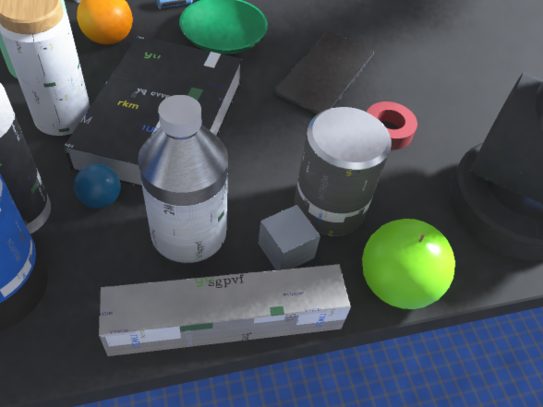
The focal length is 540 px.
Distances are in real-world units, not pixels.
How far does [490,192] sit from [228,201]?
0.864 ft

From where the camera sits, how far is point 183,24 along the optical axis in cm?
68.4

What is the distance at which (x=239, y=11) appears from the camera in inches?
28.46

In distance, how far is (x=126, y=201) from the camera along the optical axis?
1.772 feet

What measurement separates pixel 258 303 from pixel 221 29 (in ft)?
1.374

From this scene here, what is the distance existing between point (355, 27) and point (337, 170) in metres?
0.370

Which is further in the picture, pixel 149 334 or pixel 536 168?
pixel 536 168

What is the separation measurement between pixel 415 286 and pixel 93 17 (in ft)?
1.556

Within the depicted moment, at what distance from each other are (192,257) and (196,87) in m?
0.210

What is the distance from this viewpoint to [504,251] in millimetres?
530

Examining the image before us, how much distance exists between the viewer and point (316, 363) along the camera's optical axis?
1.256 m

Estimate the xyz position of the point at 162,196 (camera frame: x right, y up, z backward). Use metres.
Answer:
(-0.082, 0.006, -0.412)

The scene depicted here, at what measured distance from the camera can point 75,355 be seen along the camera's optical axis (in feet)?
1.459

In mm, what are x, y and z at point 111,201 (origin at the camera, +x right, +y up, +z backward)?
(-153, 2, -518)

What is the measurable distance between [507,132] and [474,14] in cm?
39.9

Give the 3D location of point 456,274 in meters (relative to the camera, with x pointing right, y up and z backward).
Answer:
(0.178, -0.068, -0.520)

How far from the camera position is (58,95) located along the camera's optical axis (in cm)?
53.6

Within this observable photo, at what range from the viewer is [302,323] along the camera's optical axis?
45.3 cm

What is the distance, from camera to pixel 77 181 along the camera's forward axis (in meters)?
0.506
